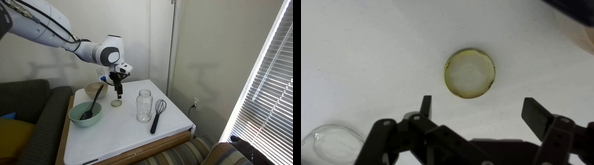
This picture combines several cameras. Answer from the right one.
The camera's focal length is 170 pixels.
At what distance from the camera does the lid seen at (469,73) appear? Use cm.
22.3 centimetres
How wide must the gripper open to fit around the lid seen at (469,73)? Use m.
0.069 metres
